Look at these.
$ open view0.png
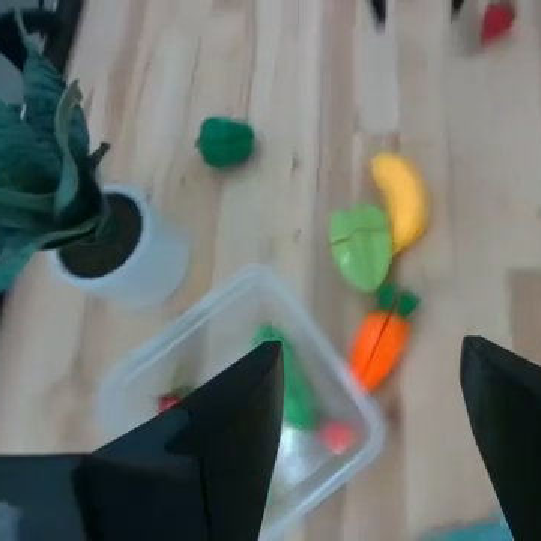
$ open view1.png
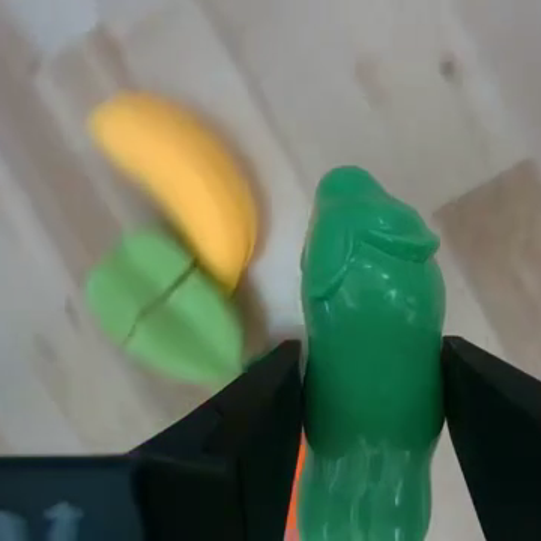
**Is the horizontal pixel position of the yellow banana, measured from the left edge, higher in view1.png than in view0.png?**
no

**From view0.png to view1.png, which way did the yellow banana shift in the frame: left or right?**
left

